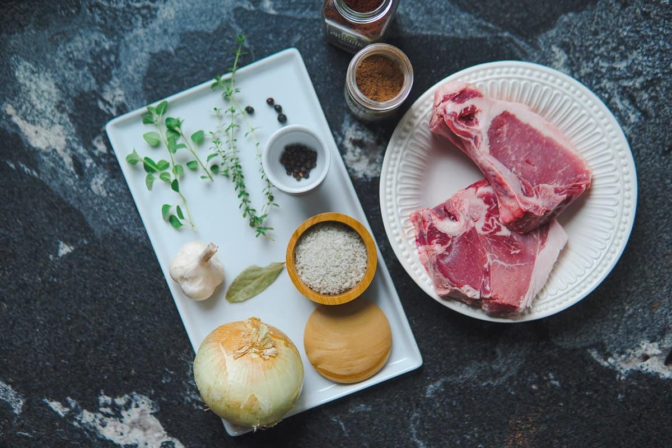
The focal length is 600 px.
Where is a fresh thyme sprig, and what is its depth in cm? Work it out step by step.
Position in the image: (232, 152)
Edge pixels: (236, 37), (256, 234)
Span in the image = √((256 − 236)² + (234 − 37)²) = 198 px
Physical span ≈ 19.0 cm
Depth = focal length × physical span / span in the image = 600 × 19.0 / 198 = 57.6 cm
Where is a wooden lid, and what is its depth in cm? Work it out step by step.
Position in the image: (348, 340)
Edge pixels: (305, 349), (391, 332)
Span in the image = √((391 − 305)² + (349 − 332)²) = 88 px
Physical span ≈ 8.3 cm
Depth = focal length × physical span / span in the image = 600 × 8.3 / 88 = 56.6 cm
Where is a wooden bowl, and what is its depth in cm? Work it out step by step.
Position in the image: (369, 262)
Edge pixels: (323, 303), (342, 214)
Span in the image = √((342 − 323)² + (303 − 214)²) = 91 px
Physical span ≈ 8.2 cm
Depth = focal length × physical span / span in the image = 600 × 8.2 / 91 = 54.1 cm
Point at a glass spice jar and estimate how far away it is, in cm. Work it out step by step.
Position in the image: (367, 103)
Edge pixels: (360, 119), (395, 46)
Span in the image = √((395 − 360)² + (119 − 46)²) = 81 px
Physical span ≈ 7.1 cm
Depth = focal length × physical span / span in the image = 600 × 7.1 / 81 = 52.6 cm
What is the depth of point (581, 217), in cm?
55.5
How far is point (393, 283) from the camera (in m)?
0.586
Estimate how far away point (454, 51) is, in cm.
58.4
